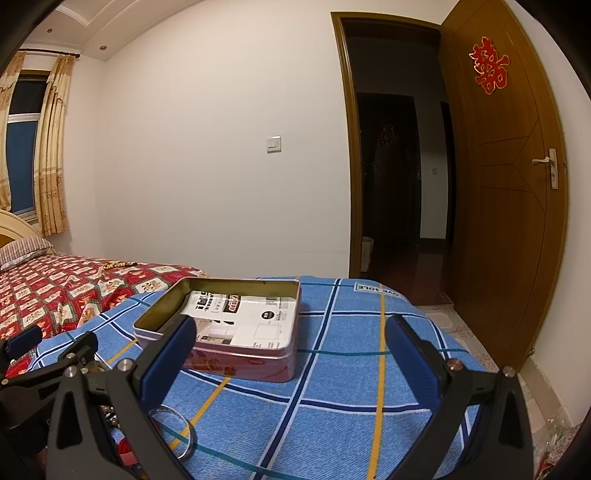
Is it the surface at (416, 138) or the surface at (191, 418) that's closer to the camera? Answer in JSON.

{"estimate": "surface at (191, 418)"}

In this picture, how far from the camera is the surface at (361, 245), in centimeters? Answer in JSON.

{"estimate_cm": 134}

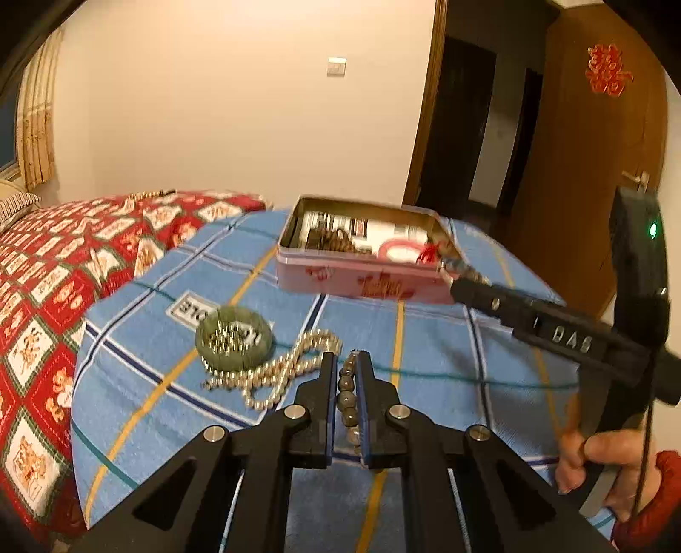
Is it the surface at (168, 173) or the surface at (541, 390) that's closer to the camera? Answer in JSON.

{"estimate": "surface at (541, 390)"}

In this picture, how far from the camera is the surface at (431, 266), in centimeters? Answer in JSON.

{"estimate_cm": 25}

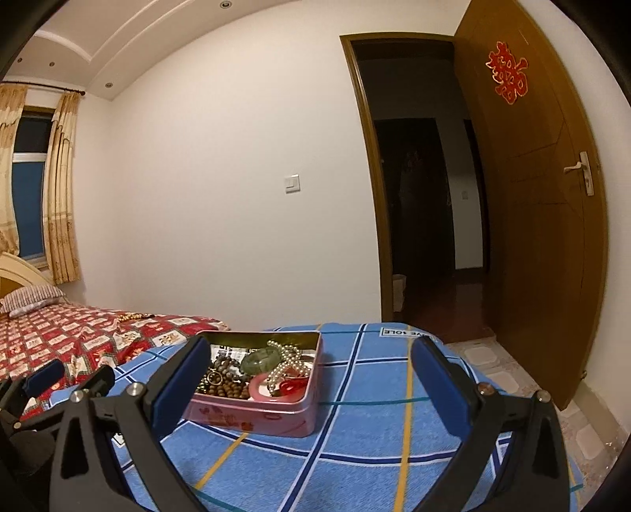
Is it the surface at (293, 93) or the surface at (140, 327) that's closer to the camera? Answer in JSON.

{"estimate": "surface at (140, 327)"}

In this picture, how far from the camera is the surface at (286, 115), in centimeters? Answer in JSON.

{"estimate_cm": 124}

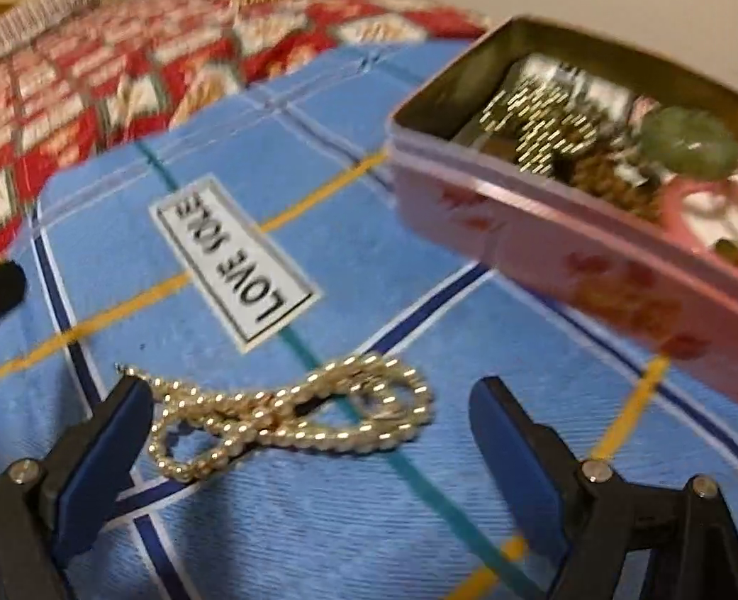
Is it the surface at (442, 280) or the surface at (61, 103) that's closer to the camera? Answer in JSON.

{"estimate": "surface at (442, 280)"}

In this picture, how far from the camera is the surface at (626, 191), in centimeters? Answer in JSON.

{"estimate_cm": 16}

